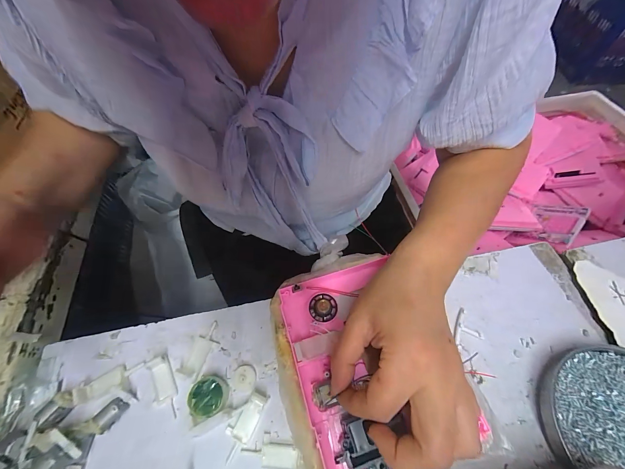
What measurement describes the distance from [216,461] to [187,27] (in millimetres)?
340

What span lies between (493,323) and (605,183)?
0.802 meters

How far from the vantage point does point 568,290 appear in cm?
30.1

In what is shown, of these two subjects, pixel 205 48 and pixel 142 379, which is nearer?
pixel 205 48

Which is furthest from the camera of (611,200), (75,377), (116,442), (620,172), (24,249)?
(620,172)

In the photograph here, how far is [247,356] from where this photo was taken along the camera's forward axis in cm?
27.6

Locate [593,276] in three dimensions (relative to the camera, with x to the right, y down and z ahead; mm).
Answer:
(319, 47, 299)

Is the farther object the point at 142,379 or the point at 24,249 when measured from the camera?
the point at 142,379

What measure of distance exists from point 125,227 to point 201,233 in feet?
2.506

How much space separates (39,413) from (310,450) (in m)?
0.246

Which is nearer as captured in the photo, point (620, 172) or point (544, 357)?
point (544, 357)

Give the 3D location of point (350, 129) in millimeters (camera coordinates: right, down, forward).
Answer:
(32, -89, 224)

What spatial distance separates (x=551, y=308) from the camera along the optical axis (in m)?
0.295

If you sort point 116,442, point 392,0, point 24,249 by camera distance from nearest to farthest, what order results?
1. point 392,0
2. point 24,249
3. point 116,442

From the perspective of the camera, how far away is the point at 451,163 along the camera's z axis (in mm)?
298

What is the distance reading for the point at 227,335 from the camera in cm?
28.7

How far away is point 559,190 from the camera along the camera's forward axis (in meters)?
0.752

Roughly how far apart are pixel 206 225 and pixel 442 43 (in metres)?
0.376

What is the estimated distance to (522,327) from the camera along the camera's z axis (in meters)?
0.285

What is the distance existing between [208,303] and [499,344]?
29.50 inches

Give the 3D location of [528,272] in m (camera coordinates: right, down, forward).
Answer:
(0.262, 0.046, 0.319)

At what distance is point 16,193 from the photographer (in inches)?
8.58

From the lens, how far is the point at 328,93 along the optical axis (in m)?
0.205
